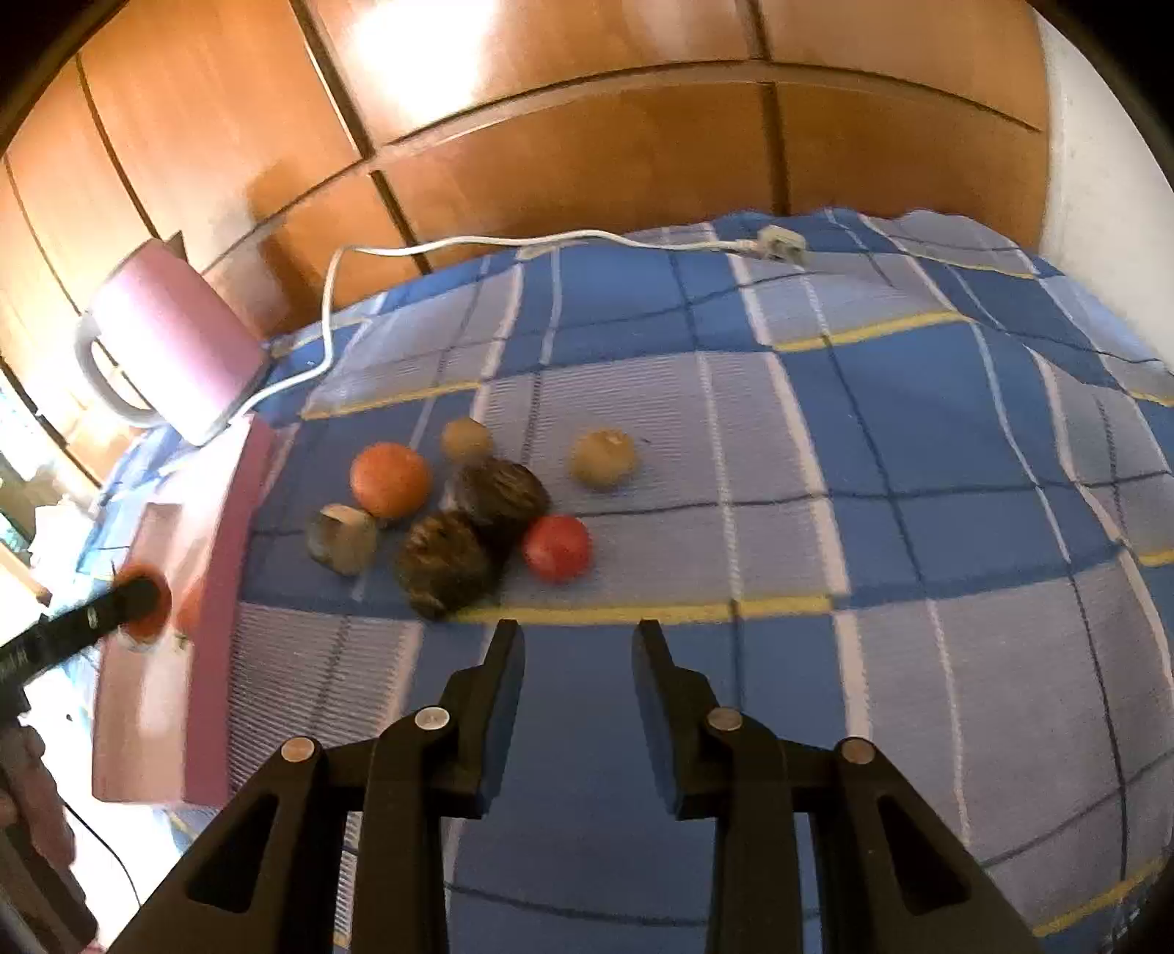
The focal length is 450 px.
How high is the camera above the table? 15.4cm
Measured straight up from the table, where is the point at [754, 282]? 2.3cm
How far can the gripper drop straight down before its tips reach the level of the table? 3.1cm
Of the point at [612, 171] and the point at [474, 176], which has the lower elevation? the point at [612, 171]
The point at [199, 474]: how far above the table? 1.5cm
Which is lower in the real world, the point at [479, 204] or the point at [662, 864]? the point at [662, 864]
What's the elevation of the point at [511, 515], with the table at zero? 2.3cm
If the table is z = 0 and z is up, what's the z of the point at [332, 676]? 0.0cm
